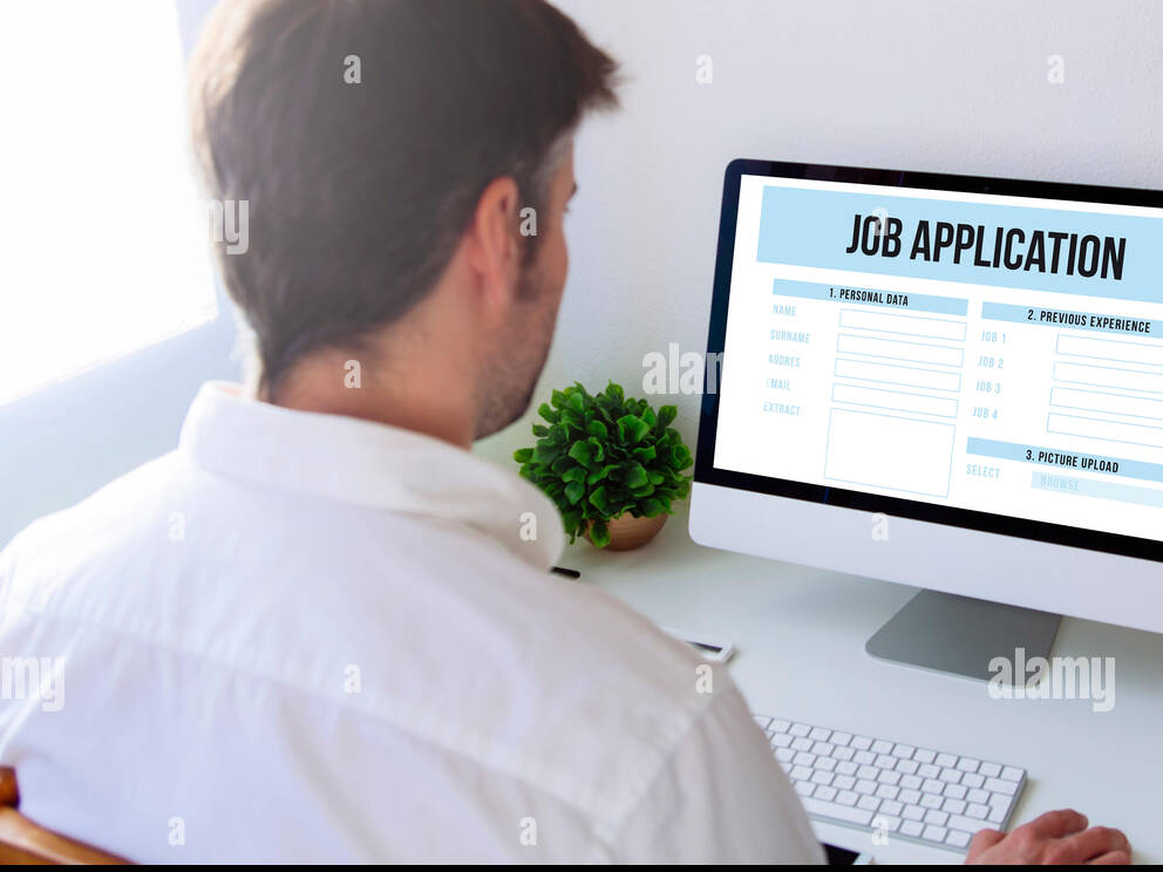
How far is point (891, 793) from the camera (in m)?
1.098
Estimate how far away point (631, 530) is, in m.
1.538
